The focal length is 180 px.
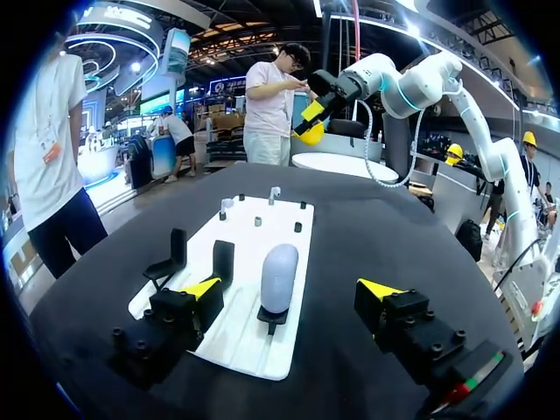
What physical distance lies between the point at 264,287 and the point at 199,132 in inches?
157.88

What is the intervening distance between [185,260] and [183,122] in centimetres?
306.7

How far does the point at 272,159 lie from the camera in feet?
3.72

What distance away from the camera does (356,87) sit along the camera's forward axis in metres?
0.33

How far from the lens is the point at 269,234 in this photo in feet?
0.83

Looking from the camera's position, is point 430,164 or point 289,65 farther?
point 430,164

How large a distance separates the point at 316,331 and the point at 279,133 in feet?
3.71

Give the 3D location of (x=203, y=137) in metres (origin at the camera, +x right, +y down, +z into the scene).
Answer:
(-1.707, -1.536, 3.203)

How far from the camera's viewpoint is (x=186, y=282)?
0.16 metres

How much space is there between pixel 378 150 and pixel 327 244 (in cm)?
144.1

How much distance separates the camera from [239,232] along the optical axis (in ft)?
0.82

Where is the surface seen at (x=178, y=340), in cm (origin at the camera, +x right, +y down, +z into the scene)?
(-4.3, 4.9, 4.9)

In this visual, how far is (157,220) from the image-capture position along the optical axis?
0.27 meters

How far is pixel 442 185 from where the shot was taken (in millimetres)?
1493

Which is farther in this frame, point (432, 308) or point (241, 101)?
point (241, 101)

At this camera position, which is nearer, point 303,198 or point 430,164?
point 303,198

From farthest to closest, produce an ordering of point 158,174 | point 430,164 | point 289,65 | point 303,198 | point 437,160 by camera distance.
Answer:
point 158,174
point 430,164
point 437,160
point 289,65
point 303,198

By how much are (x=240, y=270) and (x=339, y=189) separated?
37.3 cm

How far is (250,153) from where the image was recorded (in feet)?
3.69

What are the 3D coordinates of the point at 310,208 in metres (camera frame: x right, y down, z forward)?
(0.040, -0.010, 0.338)

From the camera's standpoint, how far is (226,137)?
3.01 metres

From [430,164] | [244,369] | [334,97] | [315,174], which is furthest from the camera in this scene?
[430,164]

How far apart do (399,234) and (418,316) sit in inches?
10.25
